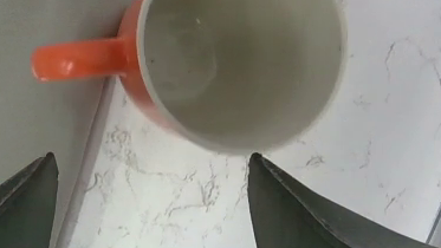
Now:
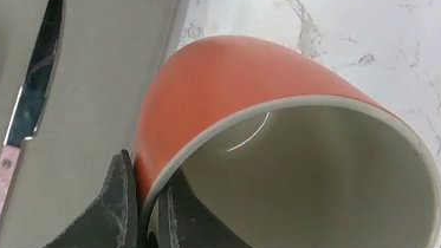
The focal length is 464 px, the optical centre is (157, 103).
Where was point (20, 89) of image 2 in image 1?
out of view
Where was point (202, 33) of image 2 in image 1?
hidden
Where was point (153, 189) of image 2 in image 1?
on the gripper
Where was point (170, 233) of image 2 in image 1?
on the gripper
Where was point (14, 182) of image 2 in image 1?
out of view
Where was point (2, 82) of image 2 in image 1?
out of view
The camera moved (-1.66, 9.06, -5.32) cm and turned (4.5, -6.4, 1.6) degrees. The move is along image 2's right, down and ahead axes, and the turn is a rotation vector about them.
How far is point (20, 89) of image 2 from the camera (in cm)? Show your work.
Match in image 1: out of view, so can't triangulate
Depth by eye ≈ 30.5 cm
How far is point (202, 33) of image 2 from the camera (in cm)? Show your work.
Match in image 1: hidden, so can't triangulate
Depth by eye ≈ 32.3 cm
